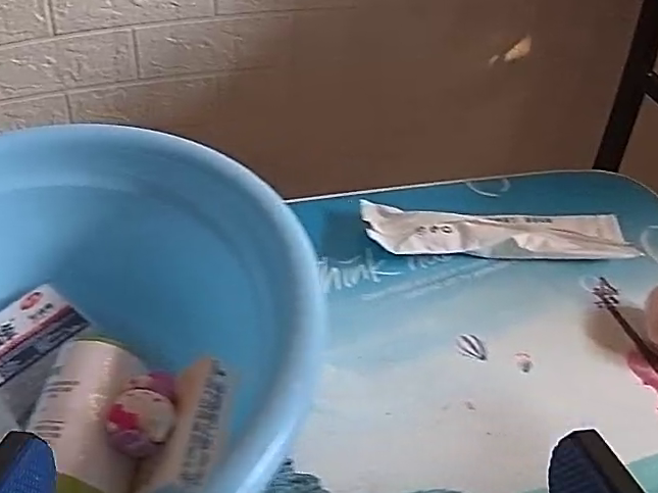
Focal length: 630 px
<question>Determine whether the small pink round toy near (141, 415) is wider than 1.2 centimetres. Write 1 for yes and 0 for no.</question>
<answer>1</answer>
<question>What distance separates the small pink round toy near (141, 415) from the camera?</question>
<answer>220 millimetres</answer>
